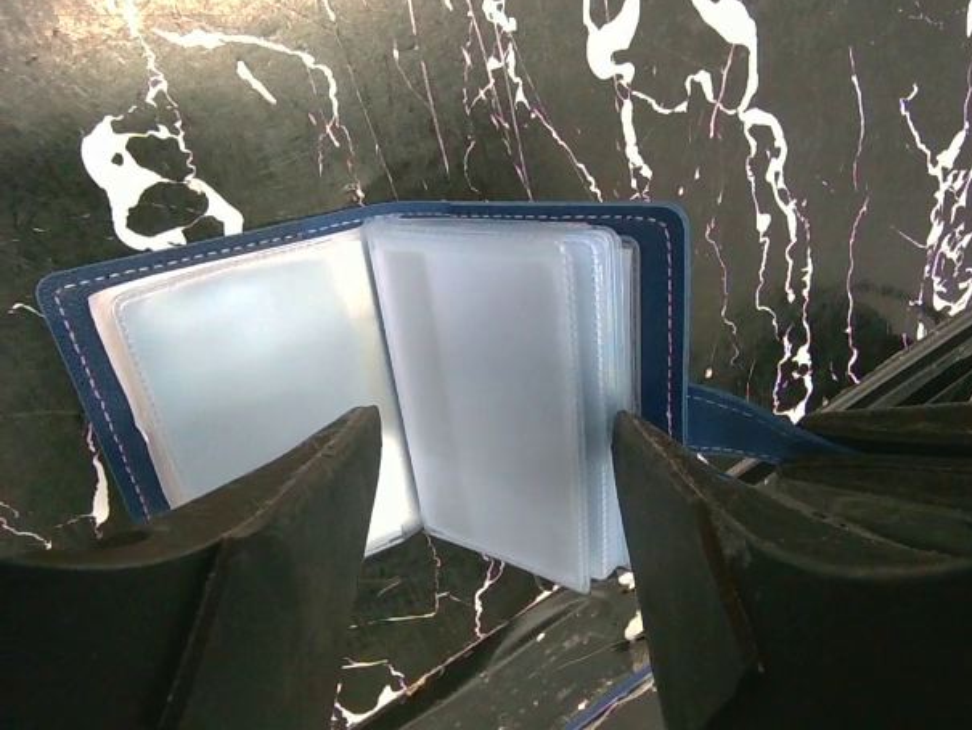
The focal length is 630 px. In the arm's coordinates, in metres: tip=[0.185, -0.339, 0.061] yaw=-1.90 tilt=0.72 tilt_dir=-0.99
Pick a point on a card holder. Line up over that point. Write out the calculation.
Card holder: at (370, 377)
Spot straight below the gripper: (472, 407)
Error right in the image: about -0.018 m
Error up in the image: about 0.002 m
Image right, in the arm's axes = (cos(yaw), sin(yaw)) = (cos(-1.90), sin(-1.90)) = (-0.323, -0.946)
Image up, in the arm's axes = (-sin(yaw), cos(yaw)) = (0.946, -0.323)
Move = error right * image right + error up * image up = -0.018 * (-0.323, -0.946) + 0.002 * (0.946, -0.323) = (0.008, 0.016) m
Target = tip + move = (0.185, -0.339) + (0.008, 0.016) = (0.193, -0.323) m
Distance to move = sqrt(0.008^2 + 0.016^2) = 0.018 m
Lined up before the move (within 0.02 m)? 0.018 < 0.02, so yes
